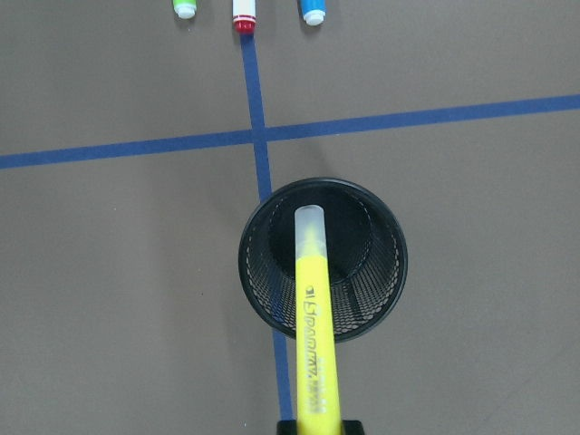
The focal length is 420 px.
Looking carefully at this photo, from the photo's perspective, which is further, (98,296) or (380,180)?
(98,296)

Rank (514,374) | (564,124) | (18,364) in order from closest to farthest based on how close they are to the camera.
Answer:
(564,124) < (514,374) < (18,364)

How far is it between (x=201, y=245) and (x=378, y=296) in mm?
141

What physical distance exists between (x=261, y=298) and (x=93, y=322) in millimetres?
168

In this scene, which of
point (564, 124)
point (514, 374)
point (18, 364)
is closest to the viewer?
point (564, 124)

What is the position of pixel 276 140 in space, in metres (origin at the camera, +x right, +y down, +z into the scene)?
(-0.010, -0.058, 0.311)

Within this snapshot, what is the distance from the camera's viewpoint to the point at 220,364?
33.5 centimetres

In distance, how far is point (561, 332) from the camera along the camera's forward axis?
31.5cm

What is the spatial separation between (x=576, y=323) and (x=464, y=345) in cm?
8.4

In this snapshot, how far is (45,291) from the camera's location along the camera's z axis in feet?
1.10

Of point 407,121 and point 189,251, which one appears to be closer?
point 407,121

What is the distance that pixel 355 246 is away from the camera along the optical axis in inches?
11.93

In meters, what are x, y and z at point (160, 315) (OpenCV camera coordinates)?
(-0.102, 0.076, 0.333)

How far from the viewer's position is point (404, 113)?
303 mm

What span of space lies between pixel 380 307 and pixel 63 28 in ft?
0.98

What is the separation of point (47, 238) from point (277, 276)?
18.8 cm

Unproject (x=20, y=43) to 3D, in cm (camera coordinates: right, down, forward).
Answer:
(-20.2, -13.1, 31.3)

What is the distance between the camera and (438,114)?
0.30 m

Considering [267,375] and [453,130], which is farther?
[267,375]

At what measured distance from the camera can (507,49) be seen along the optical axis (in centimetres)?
29.3

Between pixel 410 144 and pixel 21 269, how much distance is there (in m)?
0.32

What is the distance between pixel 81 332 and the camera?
33.9 cm

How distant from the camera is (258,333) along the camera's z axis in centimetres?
33.0
